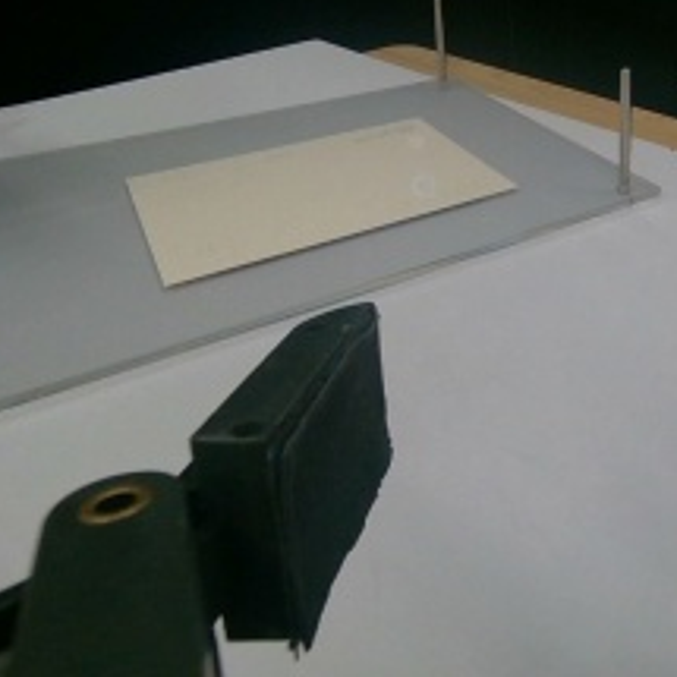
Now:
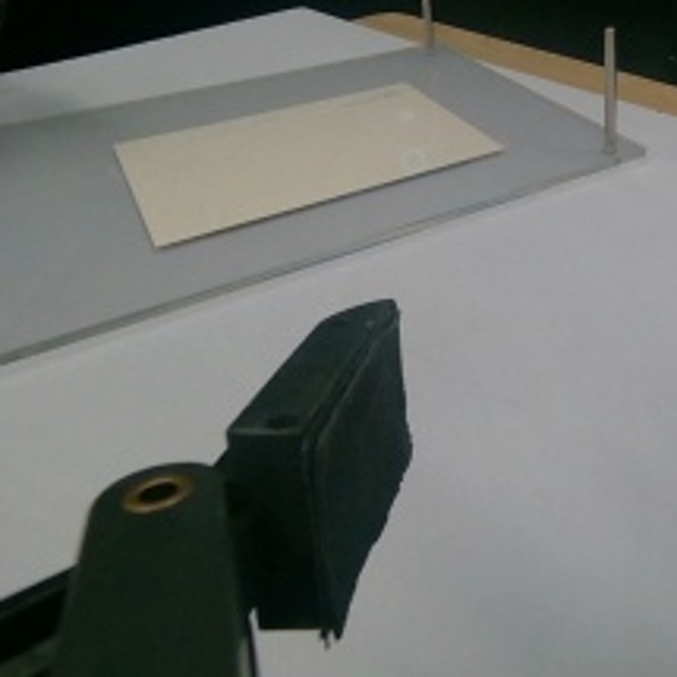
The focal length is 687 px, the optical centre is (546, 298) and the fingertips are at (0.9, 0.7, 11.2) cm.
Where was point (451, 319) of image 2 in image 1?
[463, 361]
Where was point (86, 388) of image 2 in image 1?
[90, 436]
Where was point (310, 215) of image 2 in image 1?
[322, 254]
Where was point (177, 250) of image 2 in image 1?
[188, 289]
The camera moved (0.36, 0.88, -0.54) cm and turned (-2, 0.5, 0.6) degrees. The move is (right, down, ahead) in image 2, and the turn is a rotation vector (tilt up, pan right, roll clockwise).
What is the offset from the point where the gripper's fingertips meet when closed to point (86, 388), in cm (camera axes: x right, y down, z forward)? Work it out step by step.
Match in image 1: (90, 436)
Lens distortion: small
Corrected for the turn = (90, 436) rotated by (2, -0.5, -0.6) degrees = (86, 417)
Disparity in y = 417 - 388 = 29 px
Pixels from centre = 417 - 298 = 119 px
Depth = (focal length * move down - pixels from centre * move ahead) / disparity = (687 * 0.88 - 119 * (-0.54)) / 29 = (604.56 - (-64.26)) / 29 = 668.82 / 29 = 23.1 cm
Right of the camera ≈ -15.6 cm
Down from the camera ≈ 3.1 cm
Offset = (right, down, depth) - fingertips = (-15.6, 3.1, 23.1) - (0.9, 0.7, 11.2) = (-16.5, 2.4, 11.9) cm
Would the fingertips close on that exact spot? no
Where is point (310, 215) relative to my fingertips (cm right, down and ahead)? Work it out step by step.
Match in image 1: (322, 254)
Lens distortion: small
Corrected for the turn = (322, 254) rotated by (2, -0.5, -0.6) degrees = (314, 232)
Disparity in y = 232 - 215 = 17 px
Pixels from centre = 232 - 298 = -66 px
Depth = (focal length * move down - pixels from centre * move ahead) / disparity = (687 * 0.88 - (-66) * (-0.54)) / 17 = (604.56 - 35.64) / 17 = 568.92 / 17 = 33.5 cm
Right of the camera = (x - centre x) * depth / focal length = (310 - 546) * 33.5 / 687 = -11.5 cm
Down from the camera = (y - centre y) * depth / focal length = (215 - 298) * 33.5 / 687 = -4.0 cm
Offset = (right, down, depth) - fingertips = (-11.5, -4.0, 33.5) - (0.9, 0.7, 11.2) = (-12.4, -4.7, 22.3) cm
Would the fingertips close on that exact spot? no
